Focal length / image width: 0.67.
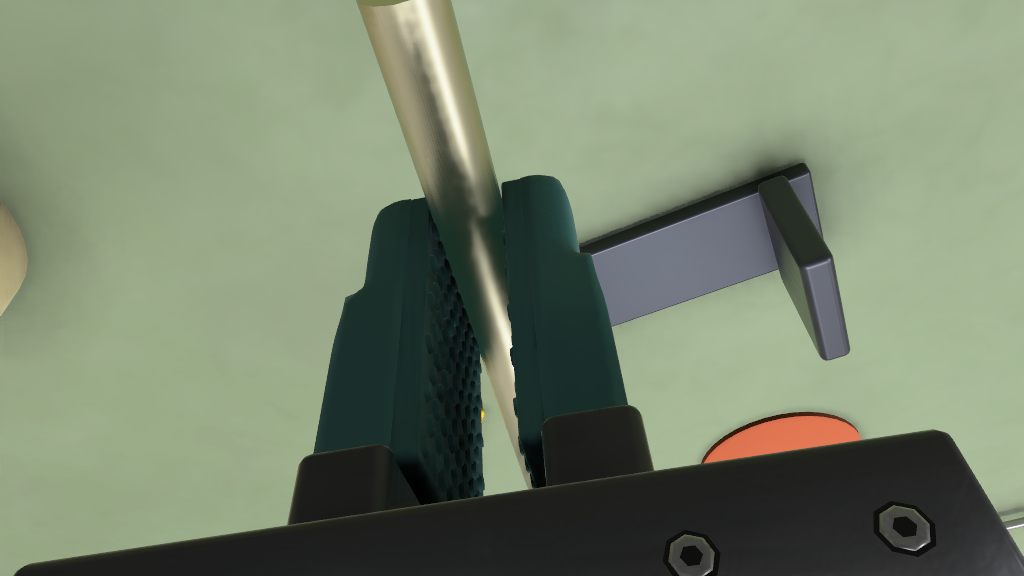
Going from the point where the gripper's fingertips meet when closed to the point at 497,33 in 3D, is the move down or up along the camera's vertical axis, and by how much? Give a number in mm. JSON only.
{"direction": "up", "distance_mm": 84}

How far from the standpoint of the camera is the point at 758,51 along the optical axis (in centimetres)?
24.9

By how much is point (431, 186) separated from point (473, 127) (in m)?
0.012

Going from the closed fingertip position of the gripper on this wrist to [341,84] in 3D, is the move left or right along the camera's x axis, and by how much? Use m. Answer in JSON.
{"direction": "left", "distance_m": 0.057}

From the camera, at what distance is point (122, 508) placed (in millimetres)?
439

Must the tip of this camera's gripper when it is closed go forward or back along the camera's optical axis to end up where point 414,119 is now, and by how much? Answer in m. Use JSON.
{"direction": "back", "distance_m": 0.033}

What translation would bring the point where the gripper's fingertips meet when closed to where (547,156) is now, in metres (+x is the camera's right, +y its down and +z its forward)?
(0.018, -0.048, 0.144)

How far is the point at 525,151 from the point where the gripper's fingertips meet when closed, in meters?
0.150

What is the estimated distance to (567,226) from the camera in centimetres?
10.6

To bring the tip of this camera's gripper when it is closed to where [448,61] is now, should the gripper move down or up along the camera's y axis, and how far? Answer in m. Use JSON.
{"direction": "up", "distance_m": 0.027}

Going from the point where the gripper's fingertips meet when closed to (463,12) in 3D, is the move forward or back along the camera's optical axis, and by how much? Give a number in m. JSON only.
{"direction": "forward", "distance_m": 0.103}

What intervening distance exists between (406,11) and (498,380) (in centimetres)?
7.6

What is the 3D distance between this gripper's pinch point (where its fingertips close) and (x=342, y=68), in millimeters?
147

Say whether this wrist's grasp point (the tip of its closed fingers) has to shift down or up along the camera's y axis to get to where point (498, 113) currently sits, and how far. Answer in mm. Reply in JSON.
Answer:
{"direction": "up", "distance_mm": 62}

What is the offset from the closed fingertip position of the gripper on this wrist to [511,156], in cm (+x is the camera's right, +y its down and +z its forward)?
(0.4, -4.8, 14.3)

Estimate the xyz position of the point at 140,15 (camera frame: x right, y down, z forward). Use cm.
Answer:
(-12.3, -9.0, 22.9)

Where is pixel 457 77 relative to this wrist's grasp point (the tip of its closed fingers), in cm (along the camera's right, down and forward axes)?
(-0.3, -2.5, -3.6)

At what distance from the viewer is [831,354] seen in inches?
10.82

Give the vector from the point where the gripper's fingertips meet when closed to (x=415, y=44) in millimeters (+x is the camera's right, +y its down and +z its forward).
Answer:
(-8, -28, -41)
